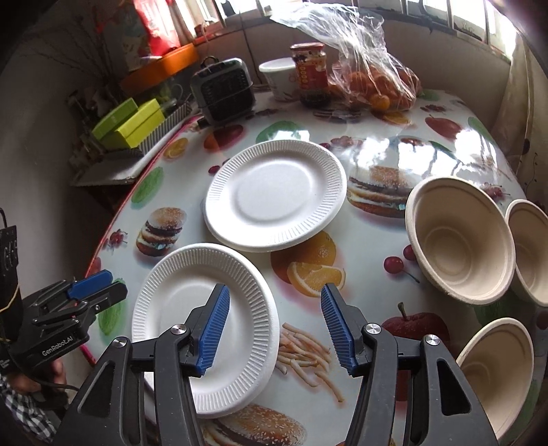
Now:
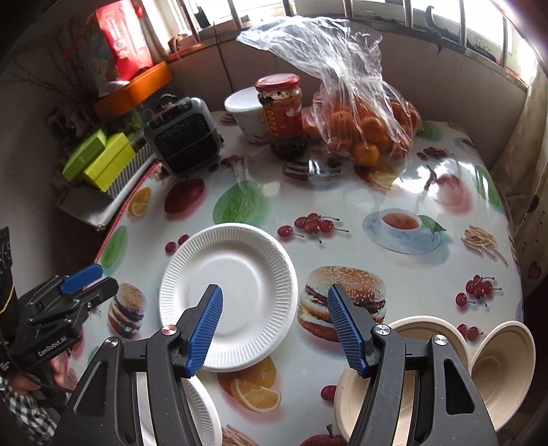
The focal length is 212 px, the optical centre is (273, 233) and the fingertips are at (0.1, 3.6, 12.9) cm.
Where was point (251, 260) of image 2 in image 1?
[299, 162]
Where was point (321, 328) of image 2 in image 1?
[370, 206]
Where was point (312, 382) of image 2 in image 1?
[374, 257]
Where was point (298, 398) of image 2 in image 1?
[363, 274]
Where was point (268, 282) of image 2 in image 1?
[317, 174]
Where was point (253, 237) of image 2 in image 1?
[300, 145]
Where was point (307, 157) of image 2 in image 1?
[331, 107]
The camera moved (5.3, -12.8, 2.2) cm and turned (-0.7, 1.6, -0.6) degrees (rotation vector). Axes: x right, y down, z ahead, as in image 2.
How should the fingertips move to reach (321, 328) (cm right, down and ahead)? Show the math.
Match in image 1: (370, 206)
Lens distortion: too large to triangulate
Depth by eye ≈ 19.7 cm
Right of the camera ≈ 4.9 cm
Down from the camera ≈ 9.7 cm
From the fingertips = (right, down, depth) - fingertips = (4.9, 9.7, 19.7) - (0.1, 3.6, 12.9) = (4.8, 6.1, 6.8) cm
Between the fingers? no
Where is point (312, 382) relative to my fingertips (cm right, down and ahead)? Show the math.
Match in image 1: (374, 257)
Lens distortion: too large to triangulate
Depth by eye ≈ 16.9 cm
Right of the camera ≈ 3.8 cm
Down from the camera ≈ 14.7 cm
From the fingertips = (right, down, depth) - fingertips = (3.8, 14.7, 16.9) - (0.1, 3.6, 12.9) = (3.7, 11.1, 4.0) cm
Between the fingers? no
